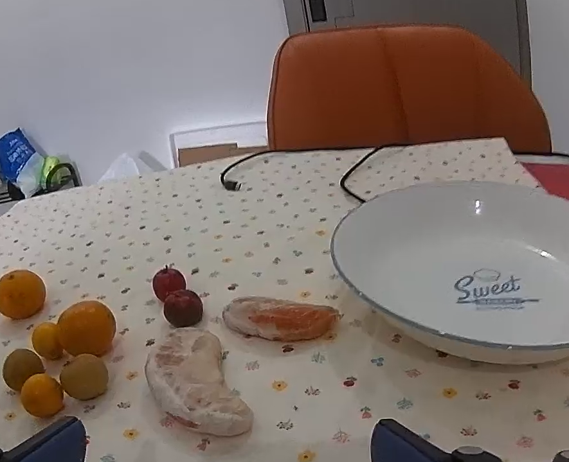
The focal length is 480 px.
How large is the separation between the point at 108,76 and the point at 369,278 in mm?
1801

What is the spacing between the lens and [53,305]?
35.6 cm

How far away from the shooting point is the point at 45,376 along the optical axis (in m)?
0.239

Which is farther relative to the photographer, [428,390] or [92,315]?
[92,315]

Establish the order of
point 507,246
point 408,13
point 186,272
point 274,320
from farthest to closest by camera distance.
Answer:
point 408,13, point 186,272, point 507,246, point 274,320

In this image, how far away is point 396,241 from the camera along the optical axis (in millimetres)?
341

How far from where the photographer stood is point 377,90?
2.421 ft

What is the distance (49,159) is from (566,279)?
6.612 ft

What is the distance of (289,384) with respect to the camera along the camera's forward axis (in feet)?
0.802

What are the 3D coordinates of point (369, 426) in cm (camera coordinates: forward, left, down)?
(21.1, -4.2, 9.1)

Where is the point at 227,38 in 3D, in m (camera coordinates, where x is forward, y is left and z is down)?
(1.704, 0.193, -0.733)

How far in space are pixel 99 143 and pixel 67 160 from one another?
185mm

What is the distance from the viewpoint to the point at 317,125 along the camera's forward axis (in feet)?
2.224

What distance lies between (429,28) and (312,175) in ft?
1.410

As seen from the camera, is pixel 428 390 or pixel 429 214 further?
pixel 429 214

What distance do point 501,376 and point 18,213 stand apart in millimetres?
635

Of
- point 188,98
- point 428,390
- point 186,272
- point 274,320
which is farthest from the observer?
point 188,98

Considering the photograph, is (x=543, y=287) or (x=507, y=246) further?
(x=507, y=246)

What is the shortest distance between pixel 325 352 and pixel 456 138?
1.960ft

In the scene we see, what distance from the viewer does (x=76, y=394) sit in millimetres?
240

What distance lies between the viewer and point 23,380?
0.253 m

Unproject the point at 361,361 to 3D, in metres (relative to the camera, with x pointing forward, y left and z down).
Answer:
(0.255, -0.043, 0.070)

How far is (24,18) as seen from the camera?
1688 millimetres
